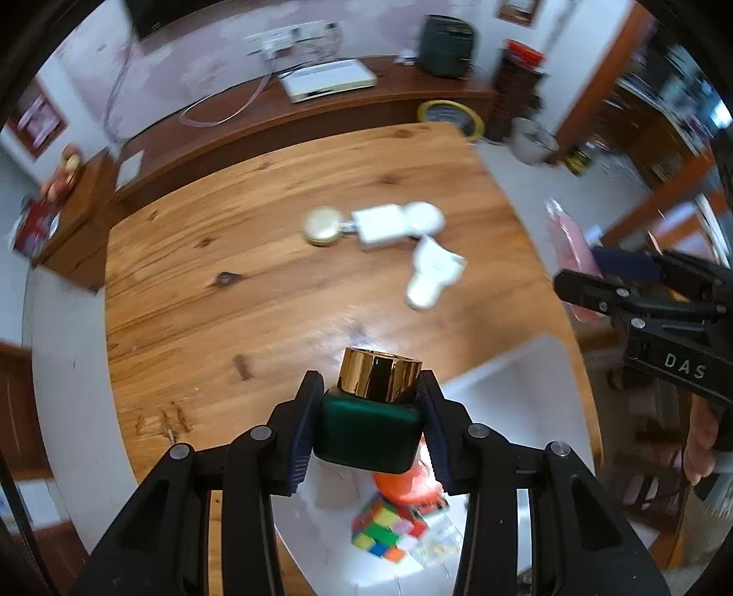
Need to know the nearer one: the point at (527, 466) or the point at (601, 233).
=> The point at (527, 466)
Tell me if the point at (134, 238) is nearer to the camera than 170 millimetres.
=> No
From the camera, how far is the point at (236, 433)? (in millimetres)
=> 267 millimetres
So how far away from us is the point at (445, 366) in this picture? (in millimetres)
=> 301 millimetres
Determine whether the point at (344, 218) is positioned at a distance of less than 160 millimetres from the camera.
=> No
Give me the depth of the point at (395, 134). (in millimetres)
=> 396 millimetres
